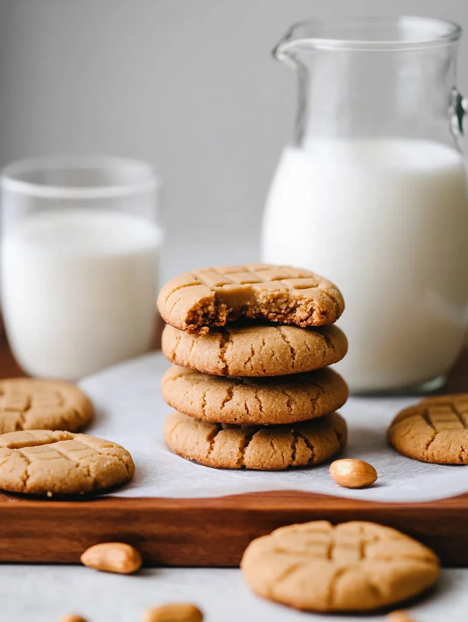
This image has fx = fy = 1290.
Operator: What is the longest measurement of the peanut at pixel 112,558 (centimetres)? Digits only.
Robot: 1.9
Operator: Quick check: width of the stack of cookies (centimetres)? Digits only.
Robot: 6.4
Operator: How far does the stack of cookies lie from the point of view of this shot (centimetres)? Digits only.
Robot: 42.4
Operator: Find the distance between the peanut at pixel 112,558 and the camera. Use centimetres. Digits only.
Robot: 40.3
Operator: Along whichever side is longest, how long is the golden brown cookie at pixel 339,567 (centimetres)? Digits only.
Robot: 5.9
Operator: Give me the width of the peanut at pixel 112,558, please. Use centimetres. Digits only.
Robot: 0.9
